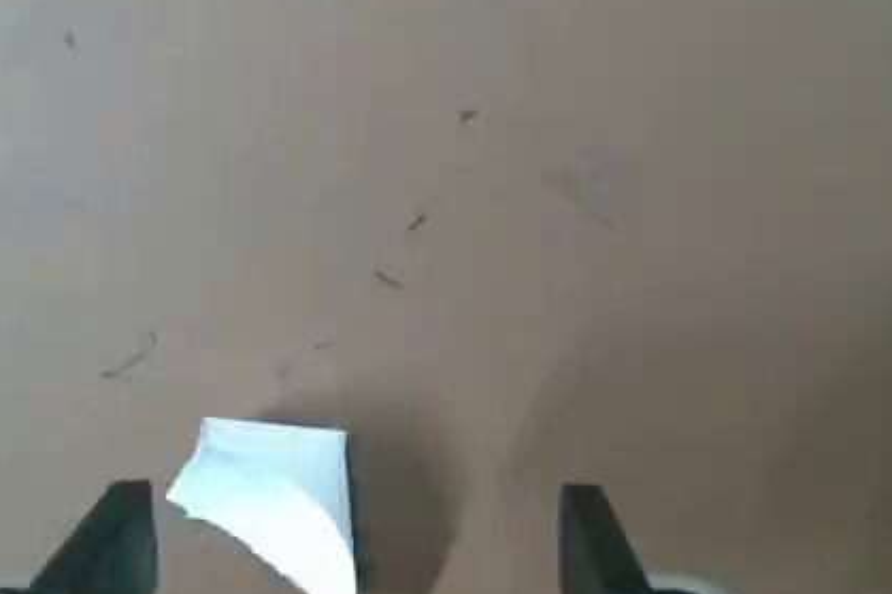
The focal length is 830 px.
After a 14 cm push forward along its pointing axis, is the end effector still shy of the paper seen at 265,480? No
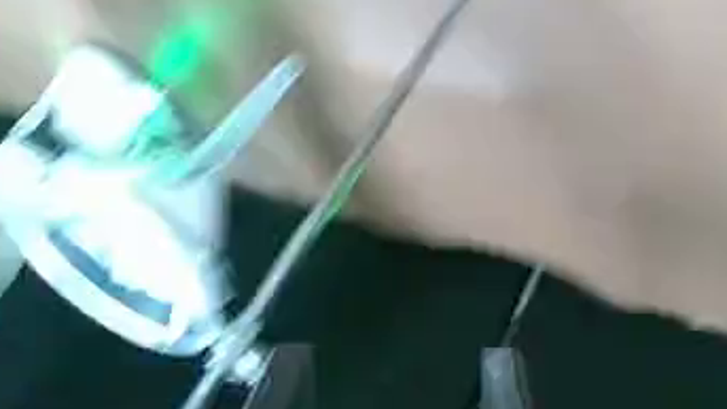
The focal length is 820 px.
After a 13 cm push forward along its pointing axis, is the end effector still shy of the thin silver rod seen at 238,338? Yes
